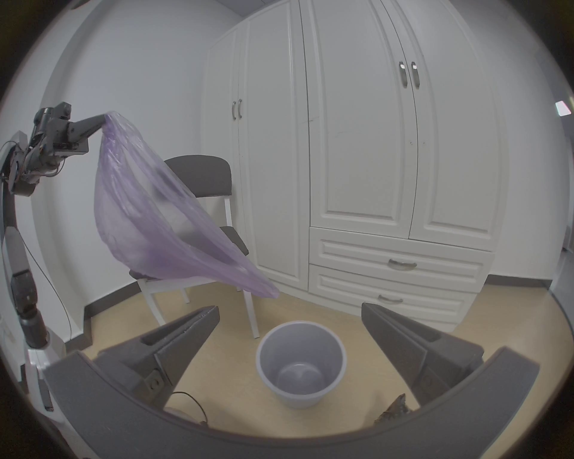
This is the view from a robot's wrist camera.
direct distance the surface at <291, 341>–the surface at <360, 143> = 0.71 m
the surface at <259, 252> z-depth = 0.89 m
the surface at <351, 144> depth (from camera) = 0.49 m
closer one (the surface at <316, 171>, the surface at <291, 341>) = The surface at <291, 341>
